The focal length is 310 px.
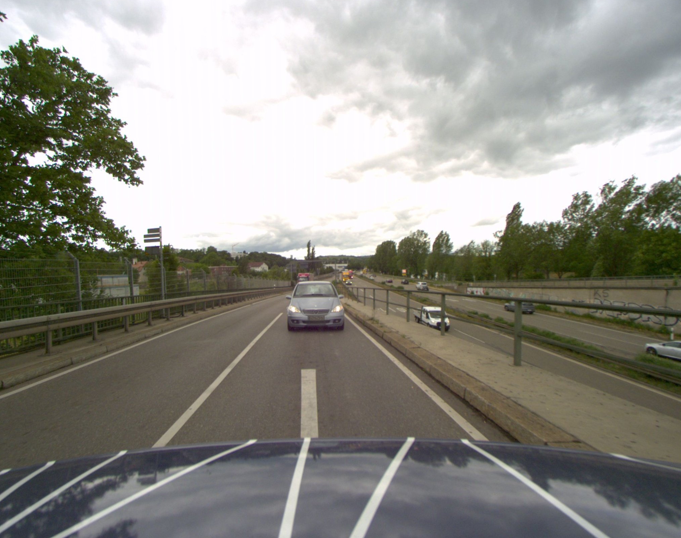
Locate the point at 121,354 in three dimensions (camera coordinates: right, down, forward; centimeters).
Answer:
(-530, 206, 673)

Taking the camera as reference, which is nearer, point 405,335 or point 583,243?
point 405,335

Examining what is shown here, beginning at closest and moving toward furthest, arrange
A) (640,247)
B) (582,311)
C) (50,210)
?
(50,210), (582,311), (640,247)

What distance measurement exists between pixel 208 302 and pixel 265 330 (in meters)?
6.29

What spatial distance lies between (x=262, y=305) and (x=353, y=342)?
48.8ft

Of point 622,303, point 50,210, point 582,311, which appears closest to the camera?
point 50,210

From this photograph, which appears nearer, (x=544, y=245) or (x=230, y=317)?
(x=230, y=317)

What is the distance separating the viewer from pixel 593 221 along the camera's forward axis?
56.5m

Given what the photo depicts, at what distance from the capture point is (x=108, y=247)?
1231 centimetres

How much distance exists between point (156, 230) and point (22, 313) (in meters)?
6.36

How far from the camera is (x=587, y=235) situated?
187ft

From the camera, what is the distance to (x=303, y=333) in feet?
32.6

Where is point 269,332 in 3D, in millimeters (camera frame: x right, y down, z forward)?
(-2438, 2100, 9820)

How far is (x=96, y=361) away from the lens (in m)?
6.01

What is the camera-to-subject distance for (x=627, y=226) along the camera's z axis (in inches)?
2047

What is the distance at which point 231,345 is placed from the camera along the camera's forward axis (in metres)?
7.76

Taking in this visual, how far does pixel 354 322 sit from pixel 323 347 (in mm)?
4938

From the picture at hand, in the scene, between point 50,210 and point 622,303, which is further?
point 622,303

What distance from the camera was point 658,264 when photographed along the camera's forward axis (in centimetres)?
4312

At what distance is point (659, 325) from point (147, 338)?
4457cm

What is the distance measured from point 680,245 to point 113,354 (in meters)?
58.8

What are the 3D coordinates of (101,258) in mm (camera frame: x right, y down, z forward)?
(-10425, -439, 12214)

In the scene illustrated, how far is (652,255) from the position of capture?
151ft
